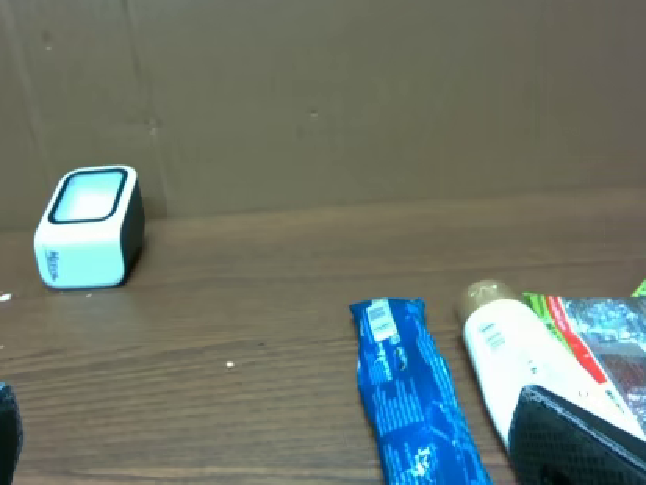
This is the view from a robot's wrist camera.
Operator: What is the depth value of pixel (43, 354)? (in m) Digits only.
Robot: 0.401
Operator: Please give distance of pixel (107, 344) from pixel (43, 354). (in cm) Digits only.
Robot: 5.4
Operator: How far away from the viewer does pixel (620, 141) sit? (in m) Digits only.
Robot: 0.620
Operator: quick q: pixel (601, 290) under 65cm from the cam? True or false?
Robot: True
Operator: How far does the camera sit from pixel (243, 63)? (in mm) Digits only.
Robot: 556
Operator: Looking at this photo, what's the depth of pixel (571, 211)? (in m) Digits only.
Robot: 0.585
